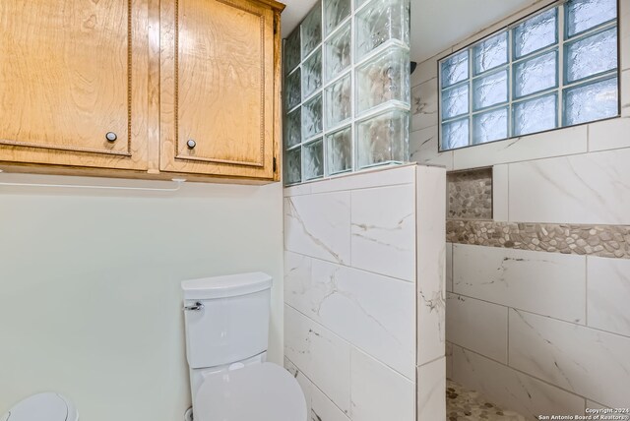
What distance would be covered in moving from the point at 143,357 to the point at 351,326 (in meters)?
0.92

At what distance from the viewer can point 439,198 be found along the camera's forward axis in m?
0.83

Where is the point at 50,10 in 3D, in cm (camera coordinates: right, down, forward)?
(-79, -60, 84)

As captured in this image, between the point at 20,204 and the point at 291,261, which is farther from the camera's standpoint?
the point at 291,261

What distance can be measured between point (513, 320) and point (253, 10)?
6.13 feet

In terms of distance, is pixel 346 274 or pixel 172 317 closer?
pixel 346 274

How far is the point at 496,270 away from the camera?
149 cm

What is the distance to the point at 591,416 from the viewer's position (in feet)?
3.82

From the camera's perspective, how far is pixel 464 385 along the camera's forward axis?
5.38 feet

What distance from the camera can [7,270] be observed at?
1005mm

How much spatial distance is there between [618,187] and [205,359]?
1.77 m

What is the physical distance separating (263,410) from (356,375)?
0.36 metres

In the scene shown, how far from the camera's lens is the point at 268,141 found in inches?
46.4

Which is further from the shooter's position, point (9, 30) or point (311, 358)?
point (311, 358)

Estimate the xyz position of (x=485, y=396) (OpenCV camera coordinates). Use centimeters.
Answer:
(93, 101, 153)

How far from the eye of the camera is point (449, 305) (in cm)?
172

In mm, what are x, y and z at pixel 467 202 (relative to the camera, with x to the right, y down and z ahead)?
(898, -49, 1664)

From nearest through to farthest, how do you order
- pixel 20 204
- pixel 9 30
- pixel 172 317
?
1. pixel 9 30
2. pixel 20 204
3. pixel 172 317

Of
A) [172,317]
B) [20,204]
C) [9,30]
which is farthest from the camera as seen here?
[172,317]

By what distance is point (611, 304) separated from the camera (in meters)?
1.11

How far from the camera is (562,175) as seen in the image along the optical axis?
48.9 inches

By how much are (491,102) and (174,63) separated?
1.57 metres

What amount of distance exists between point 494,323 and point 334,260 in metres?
1.02
